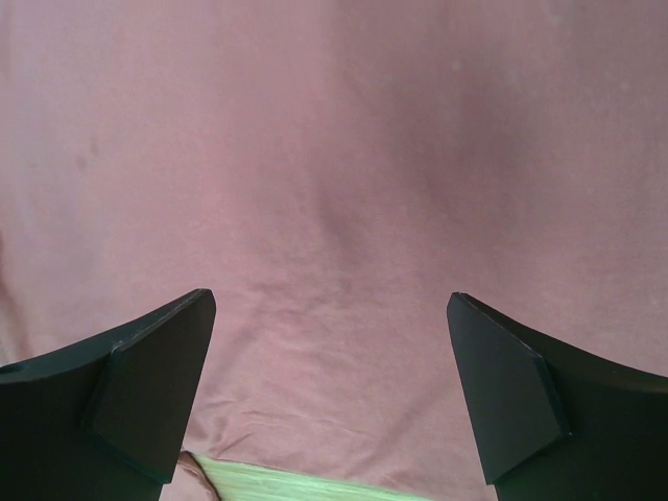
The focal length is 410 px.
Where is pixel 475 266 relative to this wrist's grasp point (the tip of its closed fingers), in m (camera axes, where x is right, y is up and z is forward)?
(0.069, 0.010, 0.045)

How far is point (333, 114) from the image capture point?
203mm

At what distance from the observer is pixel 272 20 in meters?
0.20

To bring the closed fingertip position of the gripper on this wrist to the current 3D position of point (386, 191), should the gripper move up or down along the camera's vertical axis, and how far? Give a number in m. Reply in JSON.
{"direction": "up", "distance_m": 0.047}

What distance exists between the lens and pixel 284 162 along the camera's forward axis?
0.22 m

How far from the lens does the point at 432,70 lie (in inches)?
6.98

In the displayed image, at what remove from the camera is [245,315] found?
0.27 m

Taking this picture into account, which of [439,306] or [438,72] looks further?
[439,306]

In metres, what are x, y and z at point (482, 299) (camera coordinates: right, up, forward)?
(0.071, -0.024, 0.197)

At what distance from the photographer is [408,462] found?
0.25m

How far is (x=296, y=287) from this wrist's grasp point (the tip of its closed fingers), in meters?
0.10

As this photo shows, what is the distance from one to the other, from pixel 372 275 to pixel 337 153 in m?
0.07

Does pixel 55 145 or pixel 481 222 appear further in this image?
pixel 55 145

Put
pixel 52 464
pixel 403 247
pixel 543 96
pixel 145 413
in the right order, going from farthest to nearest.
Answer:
pixel 403 247 > pixel 543 96 > pixel 145 413 > pixel 52 464

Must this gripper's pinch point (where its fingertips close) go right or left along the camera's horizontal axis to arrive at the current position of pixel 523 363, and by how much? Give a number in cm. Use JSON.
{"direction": "right", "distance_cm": 4.4}

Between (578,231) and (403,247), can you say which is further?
(403,247)

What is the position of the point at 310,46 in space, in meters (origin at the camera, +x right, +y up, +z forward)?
(-0.012, 0.099, 0.198)

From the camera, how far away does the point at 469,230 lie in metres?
0.19

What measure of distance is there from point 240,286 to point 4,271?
297 millimetres

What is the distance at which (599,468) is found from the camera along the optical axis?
6.6 cm

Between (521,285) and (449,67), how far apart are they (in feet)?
0.34

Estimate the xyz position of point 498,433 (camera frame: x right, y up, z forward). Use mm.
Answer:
(42, -47, 104)

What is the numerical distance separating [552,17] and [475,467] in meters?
0.22

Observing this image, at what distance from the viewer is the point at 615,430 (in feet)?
0.20

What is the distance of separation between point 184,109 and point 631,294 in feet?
0.82

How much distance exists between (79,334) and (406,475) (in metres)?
0.31

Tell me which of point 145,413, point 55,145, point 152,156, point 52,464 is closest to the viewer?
point 52,464
